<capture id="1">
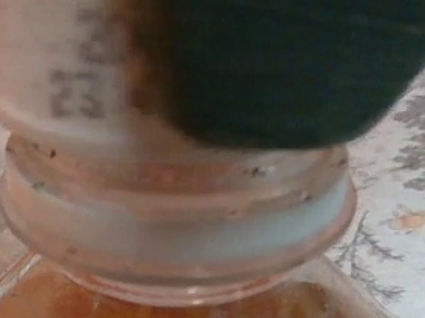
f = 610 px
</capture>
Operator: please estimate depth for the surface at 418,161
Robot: roughly 34.4 cm
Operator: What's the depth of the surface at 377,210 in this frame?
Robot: roughly 31.6 cm
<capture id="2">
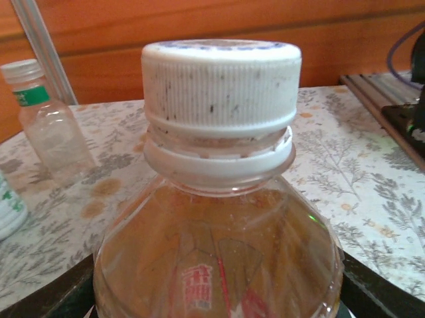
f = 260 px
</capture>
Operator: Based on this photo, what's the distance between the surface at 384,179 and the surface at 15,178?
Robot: roughly 51.2 cm
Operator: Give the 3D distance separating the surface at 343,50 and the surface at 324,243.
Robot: roughly 62.6 cm
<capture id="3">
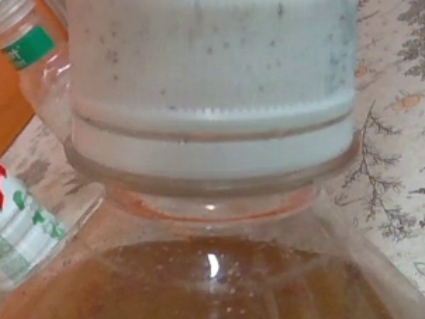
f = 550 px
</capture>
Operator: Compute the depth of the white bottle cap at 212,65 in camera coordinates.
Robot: roughly 4.4 cm
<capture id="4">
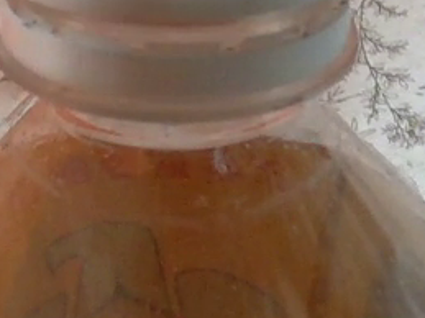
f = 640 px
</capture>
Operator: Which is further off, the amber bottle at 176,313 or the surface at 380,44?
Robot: the surface at 380,44
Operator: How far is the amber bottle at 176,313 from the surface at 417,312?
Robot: roughly 2.6 cm
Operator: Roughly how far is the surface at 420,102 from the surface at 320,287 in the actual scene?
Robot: roughly 22.0 cm
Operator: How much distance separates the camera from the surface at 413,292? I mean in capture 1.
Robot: roughly 26.0 cm
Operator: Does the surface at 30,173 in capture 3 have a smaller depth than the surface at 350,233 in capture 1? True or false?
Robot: false
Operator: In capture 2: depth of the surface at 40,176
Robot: roughly 39.2 cm
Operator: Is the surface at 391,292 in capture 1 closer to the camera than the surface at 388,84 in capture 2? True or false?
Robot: true
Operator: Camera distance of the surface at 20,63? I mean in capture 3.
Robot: roughly 39.2 cm
